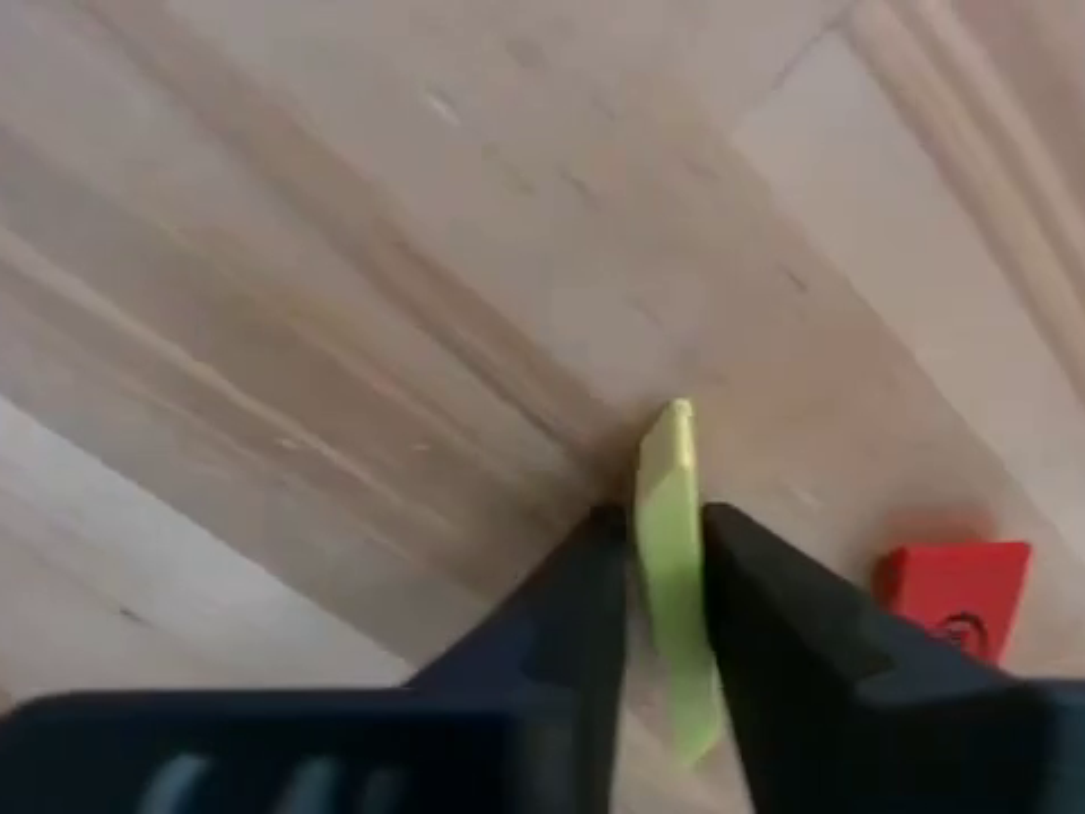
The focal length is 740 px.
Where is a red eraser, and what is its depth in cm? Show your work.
Position in the image: (952, 600)
Endpoints: (875, 567), (1019, 607)
Size in the image = √((1019 - 875)² + (607 - 567)²) = 149 px
True size ≈ 2.3 cm
Depth = focal length · true size / size in the image = 740 · 2.3 / 149 = 11.4 cm
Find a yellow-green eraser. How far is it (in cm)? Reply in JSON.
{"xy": [672, 564], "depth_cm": 9.5}
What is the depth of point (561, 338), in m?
0.098
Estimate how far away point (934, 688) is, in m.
0.058
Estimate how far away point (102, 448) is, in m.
0.097
